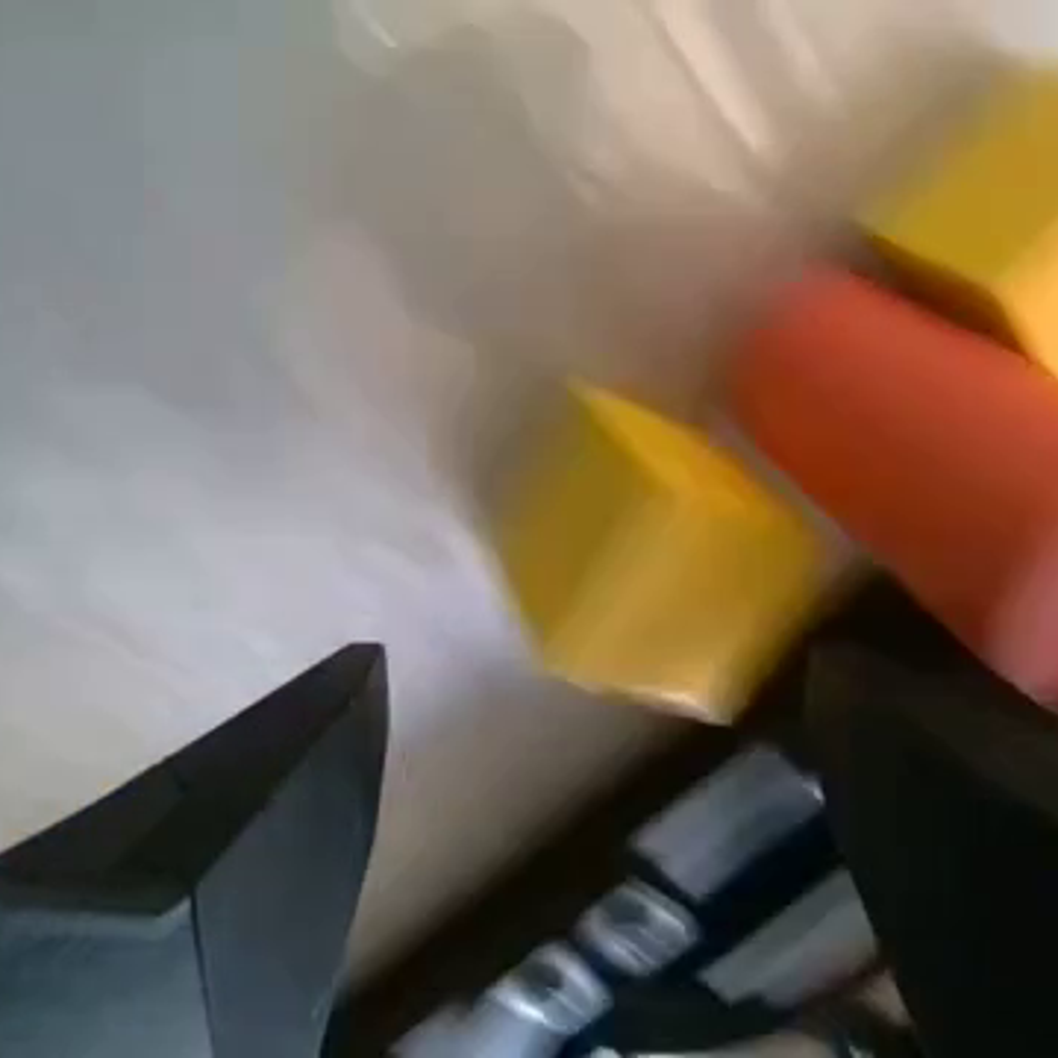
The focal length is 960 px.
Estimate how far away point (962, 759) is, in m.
0.08
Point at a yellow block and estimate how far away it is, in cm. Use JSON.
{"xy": [653, 559], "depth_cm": 12.3}
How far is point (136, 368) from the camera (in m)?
0.12
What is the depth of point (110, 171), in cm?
10.8
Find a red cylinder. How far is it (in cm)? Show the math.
Location: (977, 483)
Edge pixels: (905, 586), (1034, 369)
Size in the image = sqrt((1034 - 905)^2 + (586 - 369)^2) = 252 px
Physical size: about 3.0 cm
Depth = focal length * physical size / size in the image = 960 * 3.0 / 252 = 11.4 cm
